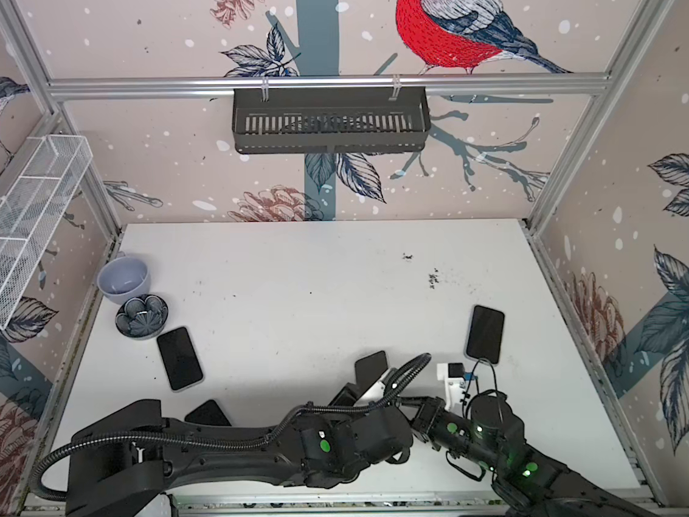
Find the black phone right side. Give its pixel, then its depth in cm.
(484, 337), 98.8 cm
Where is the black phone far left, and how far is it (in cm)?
(183, 368), 95.8 cm
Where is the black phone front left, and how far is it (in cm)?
(208, 412), 89.4 cm
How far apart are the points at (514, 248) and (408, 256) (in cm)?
29.7
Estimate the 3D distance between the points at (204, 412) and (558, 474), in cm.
61.6
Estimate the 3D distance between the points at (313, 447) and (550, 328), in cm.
75.1
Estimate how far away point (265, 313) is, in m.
1.061
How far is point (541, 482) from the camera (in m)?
0.613
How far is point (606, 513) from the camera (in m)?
0.542
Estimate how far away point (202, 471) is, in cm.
46.0
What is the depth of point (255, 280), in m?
1.118
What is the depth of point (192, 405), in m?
0.907
